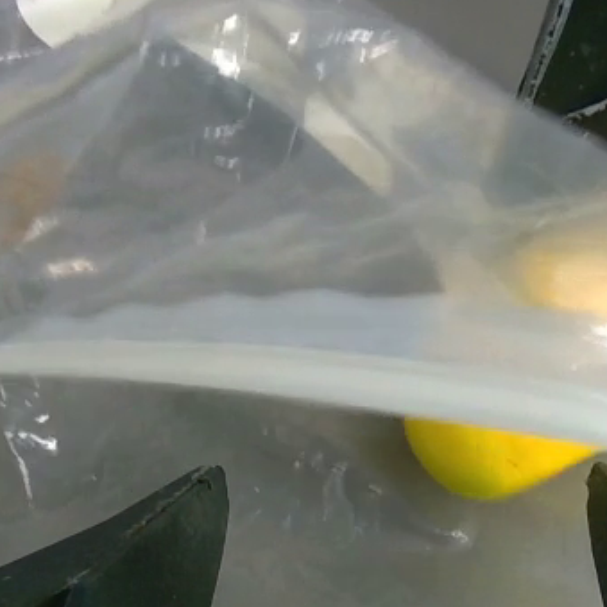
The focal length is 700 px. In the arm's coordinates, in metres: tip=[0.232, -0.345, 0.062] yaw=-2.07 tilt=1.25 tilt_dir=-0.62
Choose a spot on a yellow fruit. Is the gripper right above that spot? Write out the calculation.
Yellow fruit: at (504, 457)
Where the gripper would land: (348, 522)
Gap right in the image ≈ 0.031 m
Gap up in the image ≈ 0.012 m
Image right, in the arm's axes = (cos(yaw), sin(yaw)) = (cos(-2.07), sin(-2.07)) = (-0.479, -0.878)
Image up, in the arm's axes = (-sin(yaw), cos(yaw)) = (0.878, -0.479)
Move = gap right * image right + gap up * image up = 0.031 * (-0.479, -0.878) + 0.012 * (0.878, -0.479) = (-0.004, -0.033) m
Goal = tip + move = (0.232, -0.345) + (-0.004, -0.033) = (0.228, -0.378) m
Distance to move = sqrt((-0.004)^2 + (-0.033)^2) = 0.033 m
Lined up (within 0.02 m)? 0.033 >= 0.02, so no
